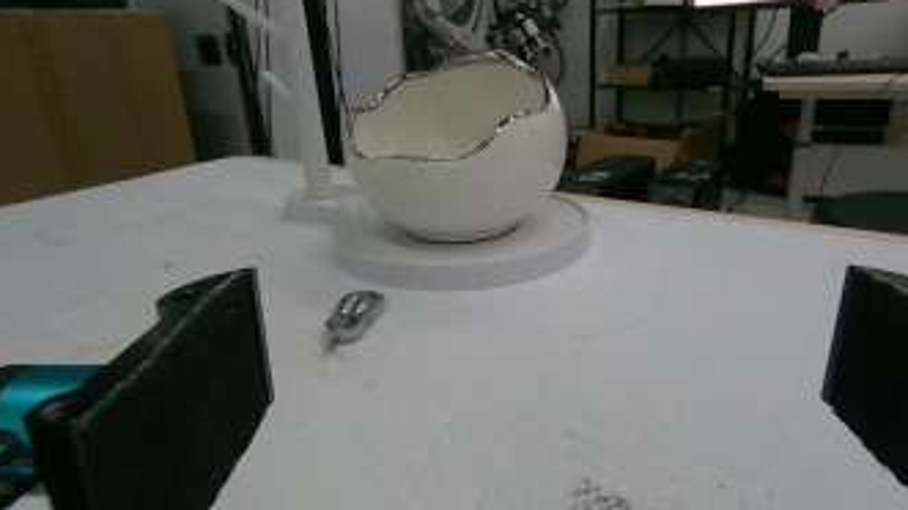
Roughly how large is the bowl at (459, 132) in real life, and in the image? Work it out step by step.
Physical size ~ 12.4 cm
Edges: (358, 188), (563, 116)
Size in the image = sqrt((563 - 358)**2 + (188 - 116)**2) = 217 px
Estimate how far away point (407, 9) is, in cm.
283.7
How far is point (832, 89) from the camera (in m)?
1.195
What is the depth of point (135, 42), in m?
2.009
